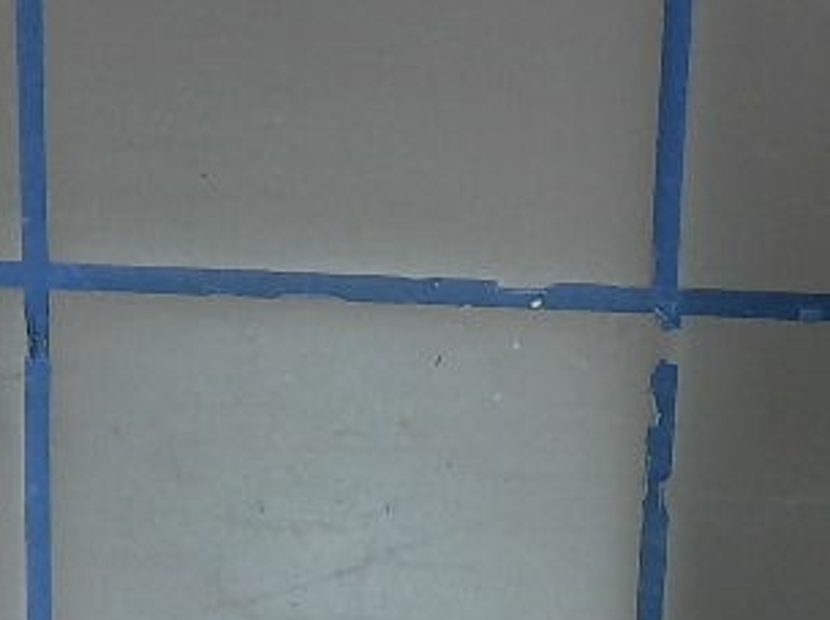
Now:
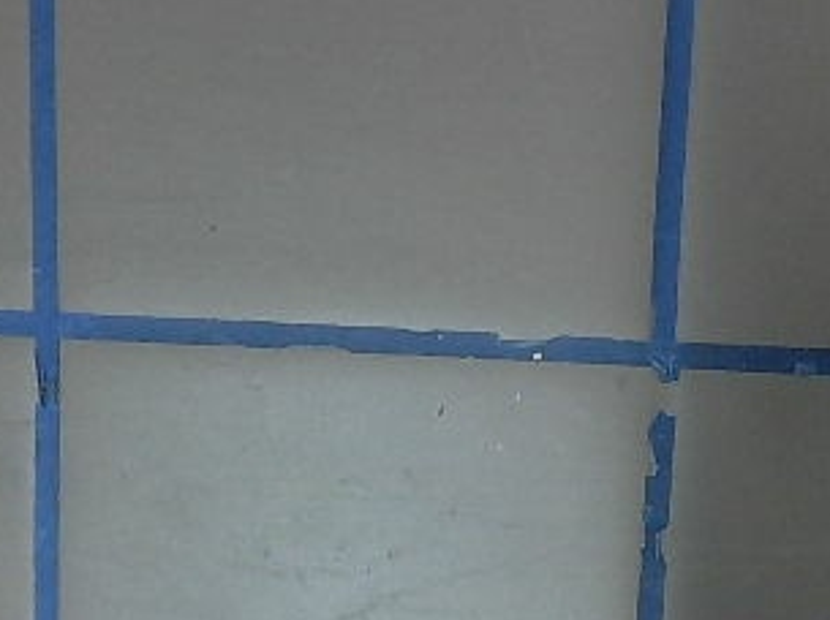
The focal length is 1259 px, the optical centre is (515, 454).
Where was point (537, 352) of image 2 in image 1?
[536, 299]
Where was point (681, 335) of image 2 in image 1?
[683, 282]
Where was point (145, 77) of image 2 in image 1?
[134, 20]
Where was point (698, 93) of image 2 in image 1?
[699, 32]
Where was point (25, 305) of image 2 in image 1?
[14, 256]
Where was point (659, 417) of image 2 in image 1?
[661, 365]
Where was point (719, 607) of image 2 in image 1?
[723, 559]
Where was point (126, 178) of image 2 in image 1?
[115, 123]
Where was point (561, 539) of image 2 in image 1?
[562, 491]
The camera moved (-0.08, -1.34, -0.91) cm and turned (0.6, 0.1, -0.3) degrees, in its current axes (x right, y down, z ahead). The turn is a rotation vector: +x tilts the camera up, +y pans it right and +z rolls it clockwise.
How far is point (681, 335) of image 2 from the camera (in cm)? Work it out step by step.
Same point in image 1: (683, 282)
Lens distortion: small
With the camera's turn undone = (683, 282) rotated by (-0.6, -0.1, 0.3) degrees = (681, 296)
Parallax in y = 296 − 335 = -39 px
Pixels from centre = 296 − 454 = -158 px
Depth = (focal length × move down − pixels from centre × move ahead) / parallax = (1259 × (-1.34) − (-158) × (-0.91)) / (-39) = (-1687.06 − 143.78) / (-39) = -1830.84 / (-39) = 46.9 cm
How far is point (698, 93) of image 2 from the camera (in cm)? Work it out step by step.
Same point in image 1: (699, 32)
Lens distortion: small
With the camera's turn undone = (699, 32) rotated by (-0.6, -0.1, 0.3) degrees = (698, 48)
Parallax in y = 48 − 93 = -45 px
Pixels from centre = 48 − 454 = -406 px
Depth = (focal length × move down − pixels from centre × move ahead) / parallax = (1259 × (-1.34) − (-406) × (-0.91)) / (-45) = (-1687.06 − 369.46) / (-45) = -2056.52 / (-45) = 45.7 cm
